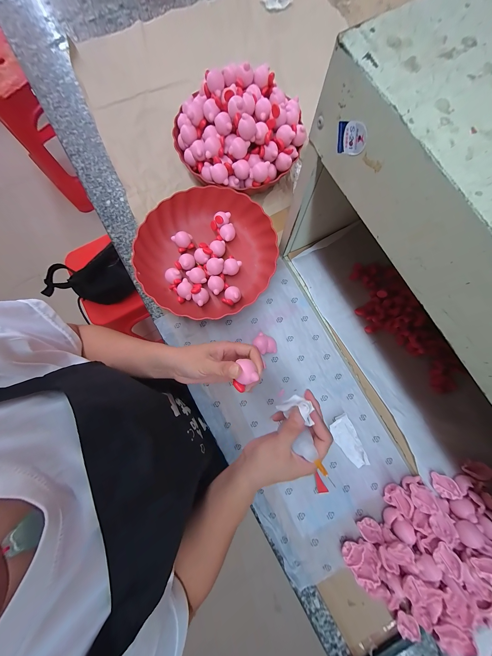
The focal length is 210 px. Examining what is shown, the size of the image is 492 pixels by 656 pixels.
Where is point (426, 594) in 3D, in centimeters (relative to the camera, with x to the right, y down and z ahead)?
(24.0, 35.4, 28.6)

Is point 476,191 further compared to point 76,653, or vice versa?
point 76,653

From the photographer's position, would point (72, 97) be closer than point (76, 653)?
No

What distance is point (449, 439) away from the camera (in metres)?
0.340

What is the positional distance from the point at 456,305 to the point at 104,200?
58.5 cm

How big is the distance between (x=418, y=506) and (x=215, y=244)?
0.517m

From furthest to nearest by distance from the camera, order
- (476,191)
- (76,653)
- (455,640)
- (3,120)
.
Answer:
(3,120)
(455,640)
(76,653)
(476,191)

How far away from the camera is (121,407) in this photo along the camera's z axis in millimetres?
232

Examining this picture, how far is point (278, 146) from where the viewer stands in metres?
0.383

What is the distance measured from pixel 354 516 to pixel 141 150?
79.2 cm

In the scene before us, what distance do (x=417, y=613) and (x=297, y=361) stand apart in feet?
1.305

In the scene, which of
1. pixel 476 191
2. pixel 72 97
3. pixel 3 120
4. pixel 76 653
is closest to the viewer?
pixel 476 191

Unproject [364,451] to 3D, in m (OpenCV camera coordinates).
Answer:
(0.189, 0.198, 0.345)

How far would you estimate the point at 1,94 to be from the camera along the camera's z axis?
0.859 metres

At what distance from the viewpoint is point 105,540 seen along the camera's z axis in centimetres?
17.2

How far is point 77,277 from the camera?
23.34 inches

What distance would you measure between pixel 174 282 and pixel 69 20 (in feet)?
2.586

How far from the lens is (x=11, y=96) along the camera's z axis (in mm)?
860

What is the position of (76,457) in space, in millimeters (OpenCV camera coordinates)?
(-145, 111, 184)

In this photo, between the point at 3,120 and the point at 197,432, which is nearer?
the point at 197,432

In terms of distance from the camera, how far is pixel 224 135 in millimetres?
379

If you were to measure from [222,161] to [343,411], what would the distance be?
484 millimetres

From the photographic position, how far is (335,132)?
0.567 feet
